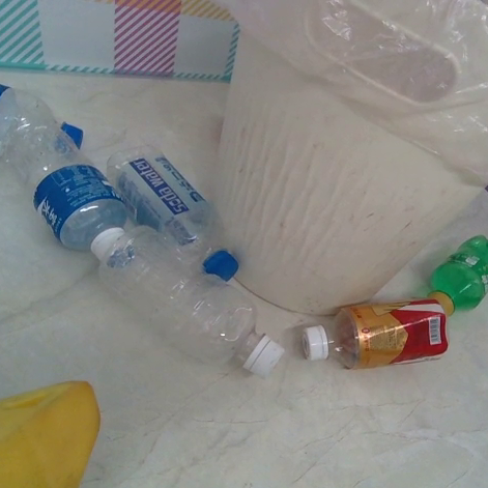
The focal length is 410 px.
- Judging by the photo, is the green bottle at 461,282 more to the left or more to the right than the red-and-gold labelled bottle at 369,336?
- right
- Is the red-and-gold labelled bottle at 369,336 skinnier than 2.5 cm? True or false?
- false
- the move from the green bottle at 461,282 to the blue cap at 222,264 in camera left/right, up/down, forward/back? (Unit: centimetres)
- 25 cm to the left; 2 cm up; 8 cm back
